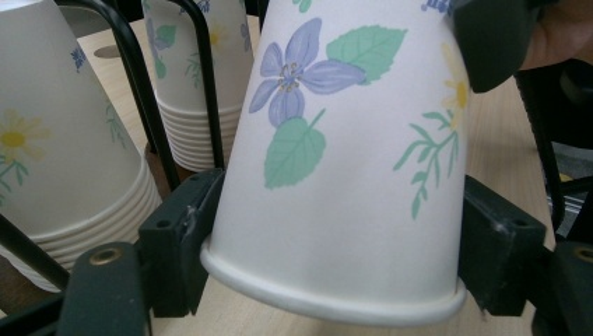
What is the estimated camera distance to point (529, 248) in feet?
0.198

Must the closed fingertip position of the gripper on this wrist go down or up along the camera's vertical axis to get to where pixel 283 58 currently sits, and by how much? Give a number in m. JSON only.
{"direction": "up", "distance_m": 0.028}

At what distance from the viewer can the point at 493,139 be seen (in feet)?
0.979

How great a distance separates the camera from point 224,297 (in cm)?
16.6

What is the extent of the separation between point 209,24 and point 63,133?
0.296 ft

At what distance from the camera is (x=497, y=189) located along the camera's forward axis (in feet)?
0.799

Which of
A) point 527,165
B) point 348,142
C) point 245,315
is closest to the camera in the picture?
point 348,142

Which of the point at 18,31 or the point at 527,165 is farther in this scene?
the point at 527,165

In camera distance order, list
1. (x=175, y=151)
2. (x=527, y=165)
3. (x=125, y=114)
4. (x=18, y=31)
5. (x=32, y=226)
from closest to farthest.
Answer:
(x=18, y=31), (x=32, y=226), (x=175, y=151), (x=527, y=165), (x=125, y=114)

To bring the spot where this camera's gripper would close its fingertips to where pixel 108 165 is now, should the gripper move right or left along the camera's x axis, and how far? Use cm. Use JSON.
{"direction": "left", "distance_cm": 9.1}

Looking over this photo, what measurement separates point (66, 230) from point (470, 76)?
151 mm

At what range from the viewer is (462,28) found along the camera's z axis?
53 millimetres

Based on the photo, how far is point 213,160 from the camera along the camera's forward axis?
0.693 feet

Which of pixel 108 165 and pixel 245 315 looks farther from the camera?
pixel 245 315

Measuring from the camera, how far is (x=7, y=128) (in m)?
0.099

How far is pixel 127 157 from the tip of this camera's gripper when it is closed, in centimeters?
9.5

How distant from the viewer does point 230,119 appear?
195 mm

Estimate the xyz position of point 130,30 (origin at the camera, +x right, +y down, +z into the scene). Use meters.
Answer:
(-0.068, -0.057, 0.123)

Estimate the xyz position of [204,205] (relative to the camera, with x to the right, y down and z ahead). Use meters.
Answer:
(-0.023, 0.009, 0.075)

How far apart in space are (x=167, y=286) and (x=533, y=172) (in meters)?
0.308

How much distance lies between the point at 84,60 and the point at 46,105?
0.025 m

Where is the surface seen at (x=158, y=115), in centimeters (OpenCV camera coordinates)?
(-6.7, -2.6, 14.6)

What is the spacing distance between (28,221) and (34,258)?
0.014 m

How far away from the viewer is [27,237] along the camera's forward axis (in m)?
0.111

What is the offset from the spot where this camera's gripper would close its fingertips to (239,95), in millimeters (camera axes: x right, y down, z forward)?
(-46, -53, 79)

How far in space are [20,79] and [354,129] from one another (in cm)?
11.1
